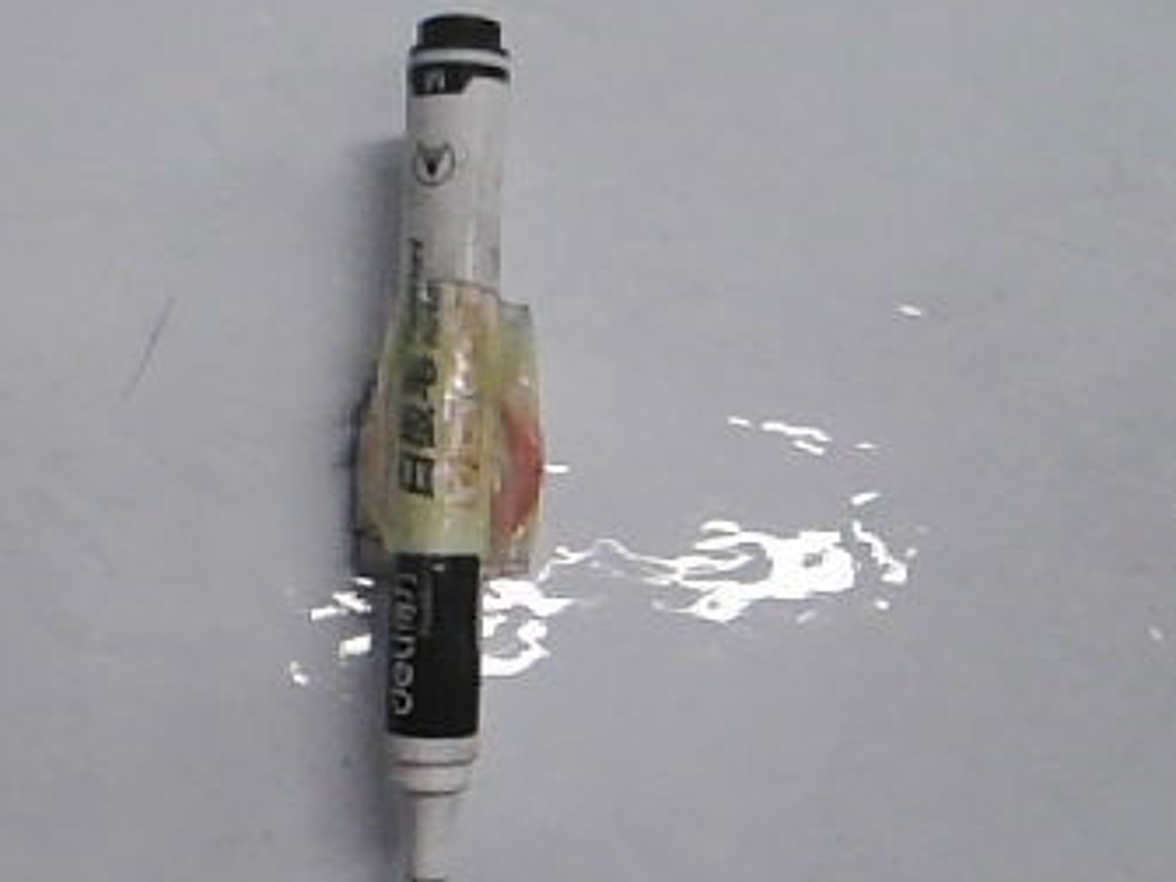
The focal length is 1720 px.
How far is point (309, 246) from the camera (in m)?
0.265
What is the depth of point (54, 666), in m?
0.262
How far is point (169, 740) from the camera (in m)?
0.265
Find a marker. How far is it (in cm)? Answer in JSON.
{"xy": [442, 495], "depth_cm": 24.2}
